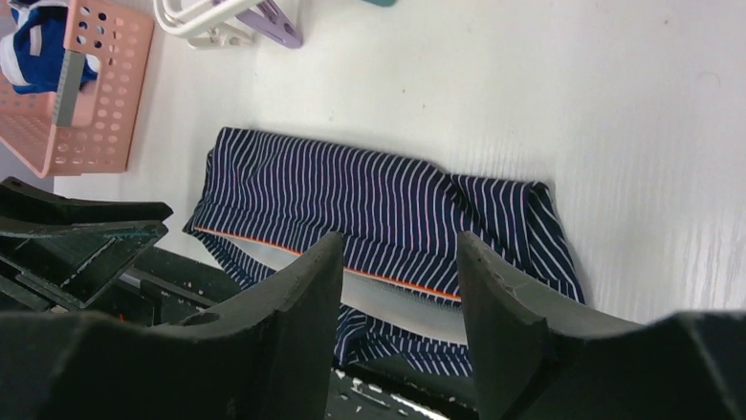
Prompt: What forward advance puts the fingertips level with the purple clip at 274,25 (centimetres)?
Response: ~22.4 centimetres

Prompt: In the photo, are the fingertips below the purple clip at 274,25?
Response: Yes

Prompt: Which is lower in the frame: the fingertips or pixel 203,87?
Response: The fingertips

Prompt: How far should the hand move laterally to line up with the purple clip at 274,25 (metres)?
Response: Left: 0.100 metres

